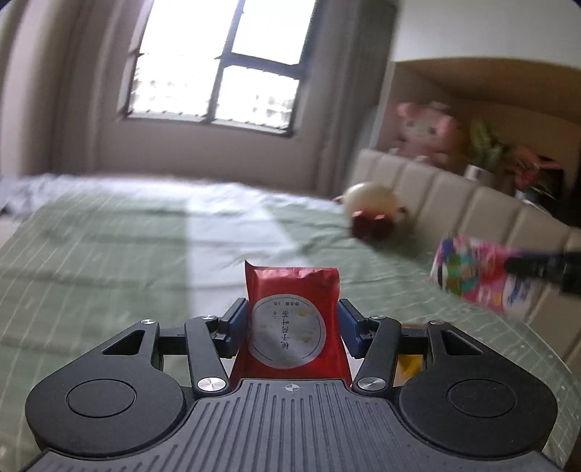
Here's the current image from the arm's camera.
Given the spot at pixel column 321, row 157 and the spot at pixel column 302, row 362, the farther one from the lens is the spot at pixel column 321, row 157.
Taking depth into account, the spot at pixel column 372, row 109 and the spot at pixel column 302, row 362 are 216 cm apart.
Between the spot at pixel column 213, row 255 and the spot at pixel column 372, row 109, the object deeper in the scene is the spot at pixel column 372, row 109.
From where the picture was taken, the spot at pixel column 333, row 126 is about 200 cm away.
